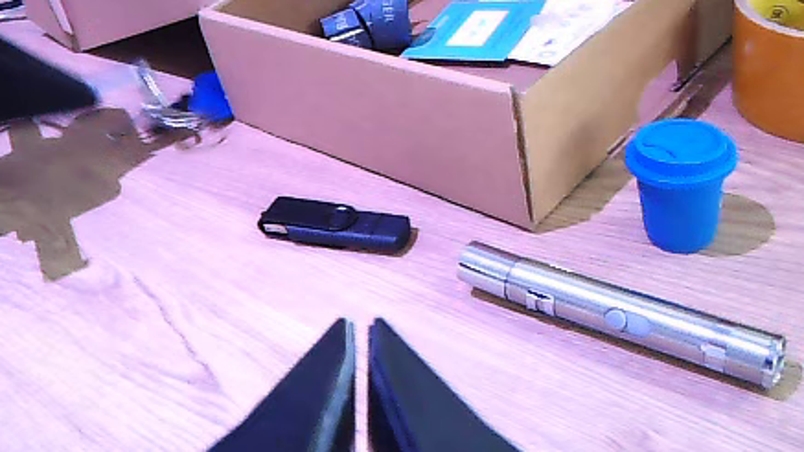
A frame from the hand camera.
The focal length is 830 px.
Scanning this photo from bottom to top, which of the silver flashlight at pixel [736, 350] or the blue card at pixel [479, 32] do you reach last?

The blue card

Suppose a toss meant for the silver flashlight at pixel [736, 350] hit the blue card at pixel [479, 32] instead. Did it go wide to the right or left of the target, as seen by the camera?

Left

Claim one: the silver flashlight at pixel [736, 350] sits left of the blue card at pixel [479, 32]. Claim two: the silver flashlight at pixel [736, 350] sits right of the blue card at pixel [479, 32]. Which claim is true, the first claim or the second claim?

The second claim

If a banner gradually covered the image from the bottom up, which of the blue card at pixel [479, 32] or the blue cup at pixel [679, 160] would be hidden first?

The blue cup

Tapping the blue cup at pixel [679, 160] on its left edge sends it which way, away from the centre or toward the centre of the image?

Away from the centre

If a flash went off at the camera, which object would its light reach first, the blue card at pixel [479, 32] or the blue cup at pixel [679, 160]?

The blue cup

